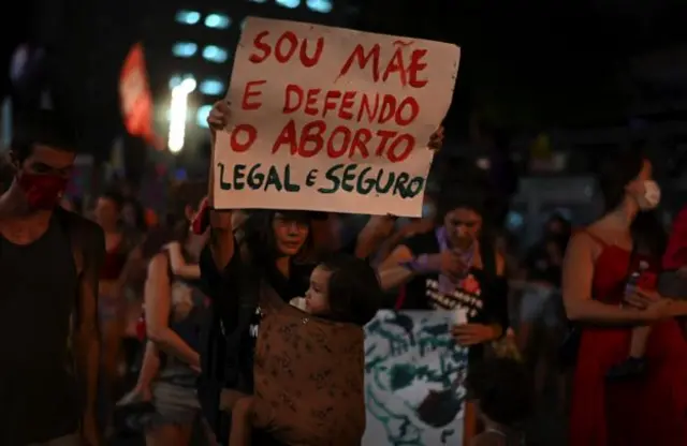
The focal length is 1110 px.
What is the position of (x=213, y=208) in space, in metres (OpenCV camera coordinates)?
(-0.47, -0.05, 3.98)

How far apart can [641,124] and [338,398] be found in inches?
595

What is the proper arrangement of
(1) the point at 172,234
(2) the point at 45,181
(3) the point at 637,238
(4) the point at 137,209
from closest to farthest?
(2) the point at 45,181
(3) the point at 637,238
(1) the point at 172,234
(4) the point at 137,209

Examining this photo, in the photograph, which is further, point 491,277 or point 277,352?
point 491,277

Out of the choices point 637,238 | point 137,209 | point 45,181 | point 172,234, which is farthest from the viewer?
point 137,209

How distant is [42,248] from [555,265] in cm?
761

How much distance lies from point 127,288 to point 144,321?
5.87 feet

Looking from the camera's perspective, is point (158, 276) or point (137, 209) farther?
point (137, 209)

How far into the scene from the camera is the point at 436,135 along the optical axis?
4426 mm

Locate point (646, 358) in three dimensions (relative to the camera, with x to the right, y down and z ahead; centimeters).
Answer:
(134, 60, 488)

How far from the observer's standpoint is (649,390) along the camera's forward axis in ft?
16.0

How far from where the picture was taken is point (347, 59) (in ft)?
13.7

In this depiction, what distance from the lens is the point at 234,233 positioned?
14.6 feet

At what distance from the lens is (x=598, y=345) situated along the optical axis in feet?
16.1

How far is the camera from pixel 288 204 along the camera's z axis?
163 inches

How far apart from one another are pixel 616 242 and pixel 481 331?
794 mm

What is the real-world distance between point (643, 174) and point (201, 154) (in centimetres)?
2822

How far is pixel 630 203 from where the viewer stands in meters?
4.91

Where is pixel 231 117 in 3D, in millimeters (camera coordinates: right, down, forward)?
(-401, -378, 3953)

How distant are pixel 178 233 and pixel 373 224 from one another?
1.48 m

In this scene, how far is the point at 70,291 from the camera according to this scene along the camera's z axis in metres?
3.83

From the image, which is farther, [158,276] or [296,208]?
[158,276]

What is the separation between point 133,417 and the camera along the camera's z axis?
17.4 ft
